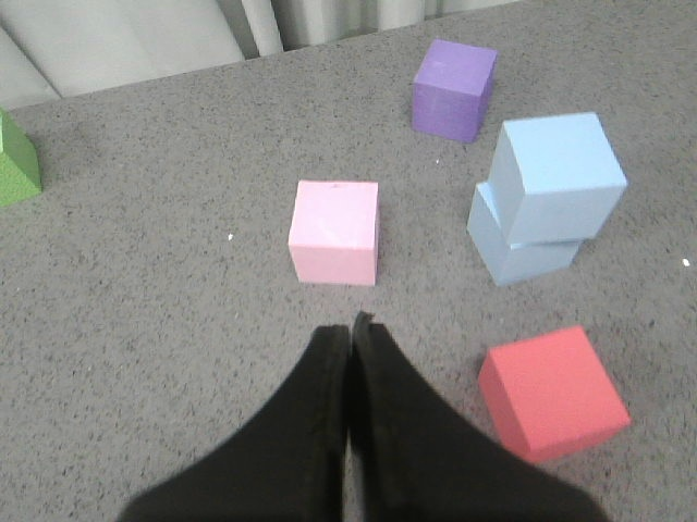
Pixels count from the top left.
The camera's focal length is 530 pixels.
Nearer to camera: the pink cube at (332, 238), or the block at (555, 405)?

the block

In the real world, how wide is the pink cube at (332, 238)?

6.4 centimetres

